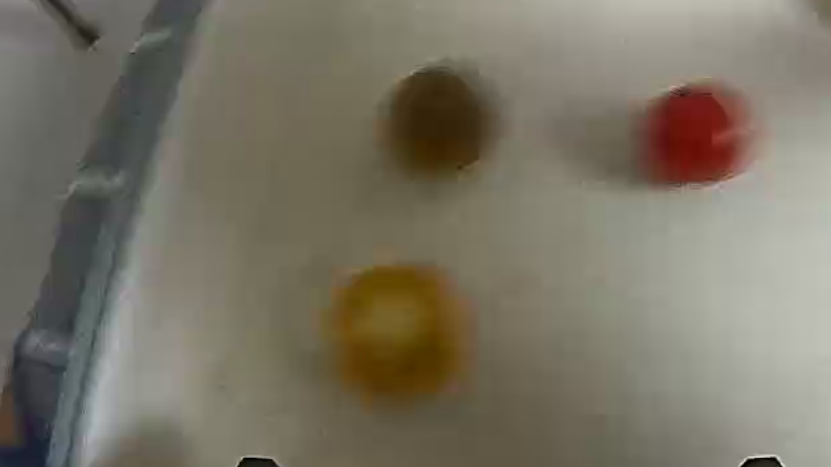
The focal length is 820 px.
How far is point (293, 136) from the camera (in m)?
0.181
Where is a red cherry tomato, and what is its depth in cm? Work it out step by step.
Pixel: (695, 140)
Endpoints: (643, 134), (749, 134)
Size in pixels = 749 - 643 = 106 px
True size ≈ 2.1 cm
Distance from the camera = focal length · true size / size in pixels = 820 · 2.1 / 106 = 16.2 cm
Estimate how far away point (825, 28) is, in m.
0.178
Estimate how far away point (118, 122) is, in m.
0.195
